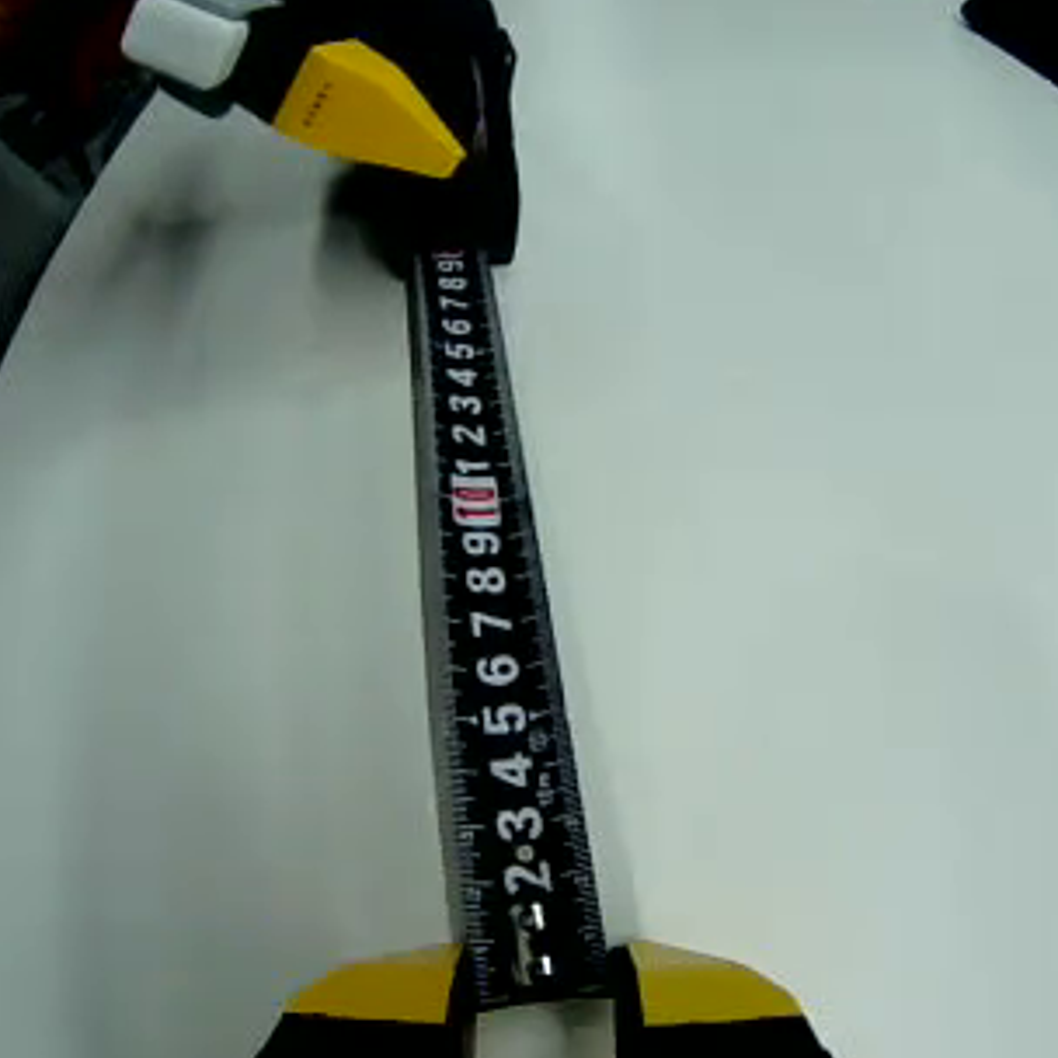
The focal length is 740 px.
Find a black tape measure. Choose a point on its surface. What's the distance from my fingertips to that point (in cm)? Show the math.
Where the fingertips would meet: pixel (544, 940), depth ≈ 12.5 cm
Black tape measure: pixel (513, 823), depth ≈ 12.1 cm
Forward = object depth - fingertip depth = 12.1 - 12.5 = -0.4 cm
Right of the fingertips ≈ -0.6 cm
Down from the fingertips ≈ -2.5 cm
Distance = sqrt(forward^2 + right^2 + down^2) = sqrt((-0.4)^2 + (-0.6)^2 + (-2.5)^2) = 2.6 cm
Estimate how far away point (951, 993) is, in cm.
11.1
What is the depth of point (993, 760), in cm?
13.1
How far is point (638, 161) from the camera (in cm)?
23.4
